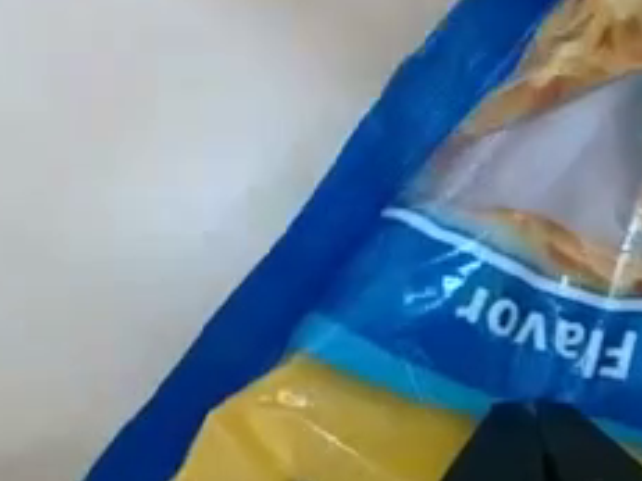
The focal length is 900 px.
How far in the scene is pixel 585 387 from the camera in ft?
0.358

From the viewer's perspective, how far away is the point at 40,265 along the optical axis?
12.4cm

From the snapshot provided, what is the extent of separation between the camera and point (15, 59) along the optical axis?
12.7 centimetres

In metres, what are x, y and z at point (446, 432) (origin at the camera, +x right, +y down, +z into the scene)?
(0.016, 0.024, 0.109)

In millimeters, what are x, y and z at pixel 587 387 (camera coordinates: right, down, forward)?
(34, 18, 109)

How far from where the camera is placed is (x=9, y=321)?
0.122 m

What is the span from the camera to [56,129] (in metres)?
0.127

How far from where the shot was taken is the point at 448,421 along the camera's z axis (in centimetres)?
10.9

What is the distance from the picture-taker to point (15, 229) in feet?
0.406

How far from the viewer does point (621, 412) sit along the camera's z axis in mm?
109

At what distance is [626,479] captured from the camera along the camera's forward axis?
3.10 inches
